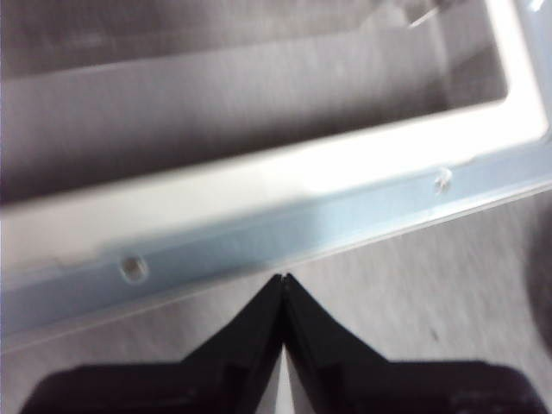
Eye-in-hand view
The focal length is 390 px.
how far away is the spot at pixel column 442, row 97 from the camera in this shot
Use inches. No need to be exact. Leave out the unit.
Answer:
8
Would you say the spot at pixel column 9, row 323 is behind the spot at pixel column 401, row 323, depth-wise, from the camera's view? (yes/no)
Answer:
no
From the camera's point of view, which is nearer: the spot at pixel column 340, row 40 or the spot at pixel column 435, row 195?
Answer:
spot at pixel column 435, row 195
